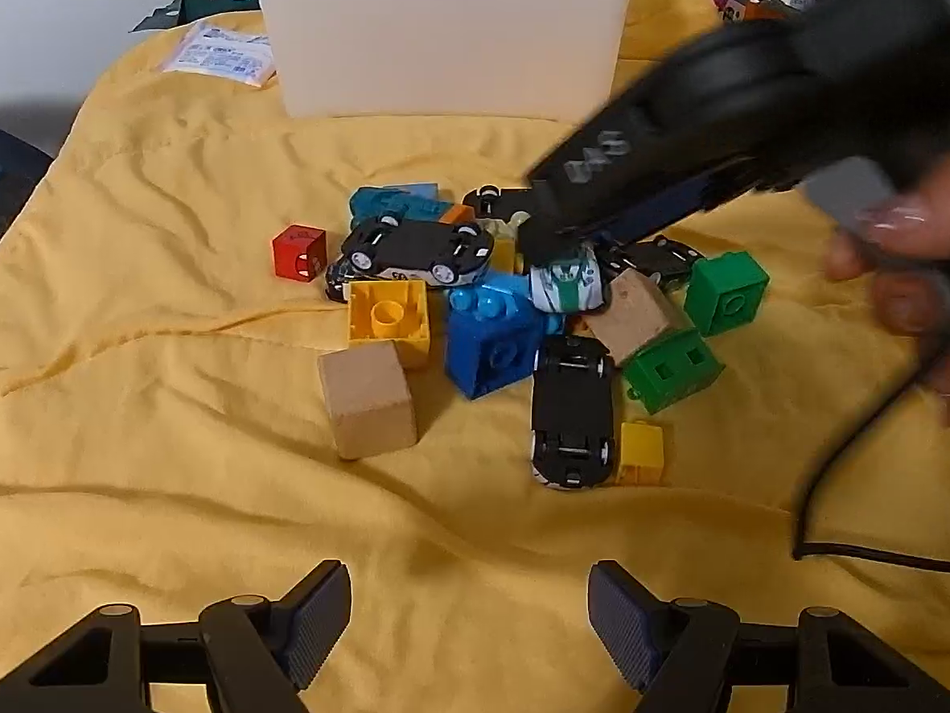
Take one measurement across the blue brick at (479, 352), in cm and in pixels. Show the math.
Actual size ≈ 3.7 cm
Edges: (446, 354), (537, 351)
Size in the image = sqrt((537 - 446)^2 + (354 - 351)^2) = 91 px
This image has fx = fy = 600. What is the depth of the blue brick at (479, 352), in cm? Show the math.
Distance from the camera = focal length * actual size / size in the image = 600 * 3.7 / 91 = 24.4 cm
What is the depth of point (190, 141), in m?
0.361
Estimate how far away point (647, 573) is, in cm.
19.3
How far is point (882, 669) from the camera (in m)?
0.064
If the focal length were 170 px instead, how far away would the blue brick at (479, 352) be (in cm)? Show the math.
Distance from the camera = focal length * actual size / size in the image = 170 * 3.7 / 91 = 6.9 cm
